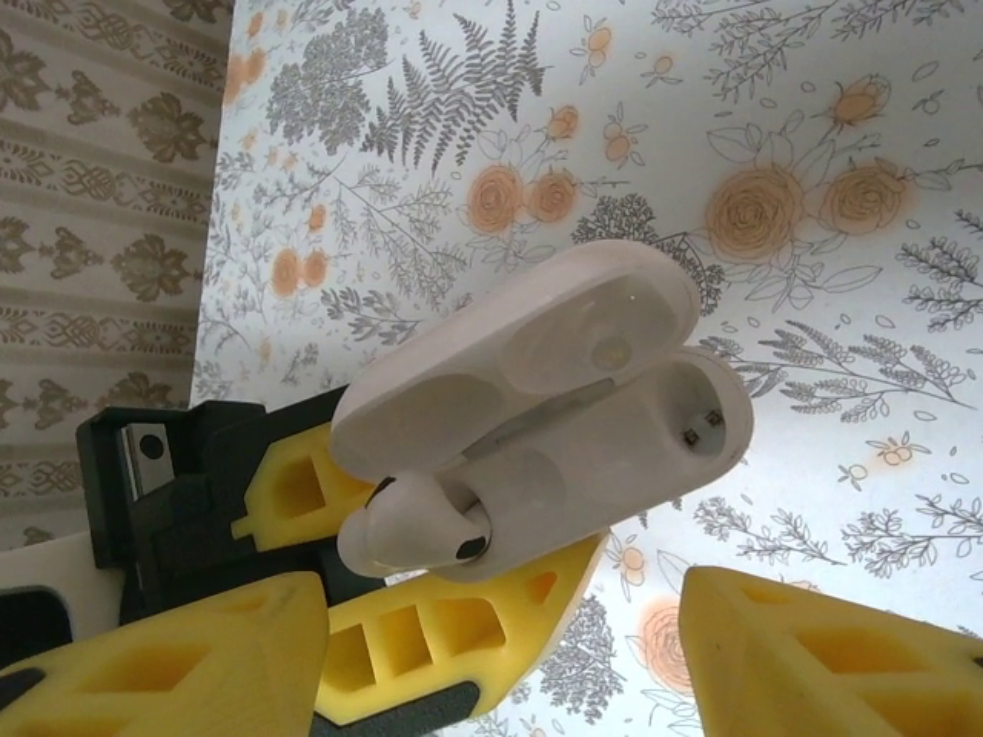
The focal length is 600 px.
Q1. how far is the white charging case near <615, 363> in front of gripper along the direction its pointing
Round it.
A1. Approx. 0.01 meters.

